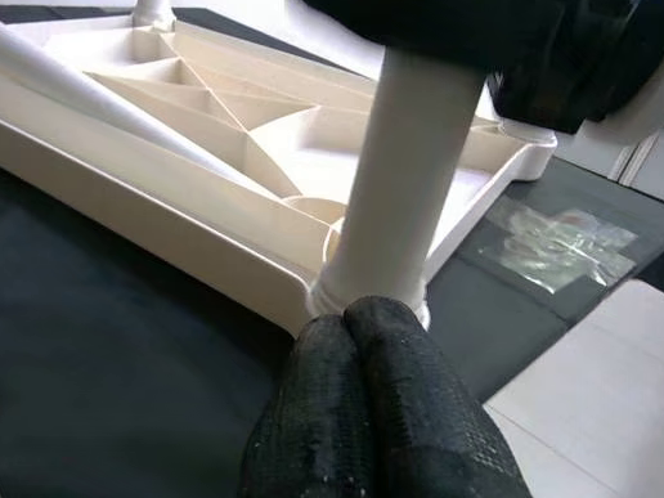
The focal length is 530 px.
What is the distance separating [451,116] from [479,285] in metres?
0.217

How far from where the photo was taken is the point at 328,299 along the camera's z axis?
21.0 cm

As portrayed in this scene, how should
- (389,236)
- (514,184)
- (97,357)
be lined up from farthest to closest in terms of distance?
(514,184), (97,357), (389,236)

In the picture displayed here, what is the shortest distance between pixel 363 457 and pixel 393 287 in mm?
139

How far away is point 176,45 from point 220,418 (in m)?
0.474

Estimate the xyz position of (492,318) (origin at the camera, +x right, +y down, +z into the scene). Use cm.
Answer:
(10.2, 4.5, 33.9)

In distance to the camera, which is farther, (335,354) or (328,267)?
(328,267)

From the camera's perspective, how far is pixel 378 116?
0.600 feet

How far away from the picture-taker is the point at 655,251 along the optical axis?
452mm

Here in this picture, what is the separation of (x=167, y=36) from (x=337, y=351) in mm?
587

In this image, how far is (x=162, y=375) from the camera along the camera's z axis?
0.248 m

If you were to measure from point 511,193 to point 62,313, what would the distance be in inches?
15.90

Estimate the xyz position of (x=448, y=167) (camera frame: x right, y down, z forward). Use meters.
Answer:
(0.041, -0.029, 0.189)

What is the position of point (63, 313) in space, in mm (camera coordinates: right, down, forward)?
(-143, 34, 272)

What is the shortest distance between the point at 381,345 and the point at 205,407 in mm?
185

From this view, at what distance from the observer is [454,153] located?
18.8cm

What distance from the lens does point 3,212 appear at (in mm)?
324

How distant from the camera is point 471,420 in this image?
6.2 cm

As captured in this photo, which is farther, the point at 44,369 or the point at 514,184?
the point at 514,184

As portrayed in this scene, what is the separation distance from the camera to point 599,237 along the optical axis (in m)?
0.460

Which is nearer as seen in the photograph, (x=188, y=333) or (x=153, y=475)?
(x=153, y=475)

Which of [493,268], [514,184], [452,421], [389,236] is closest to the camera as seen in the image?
[452,421]

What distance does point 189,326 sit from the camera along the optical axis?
0.276m
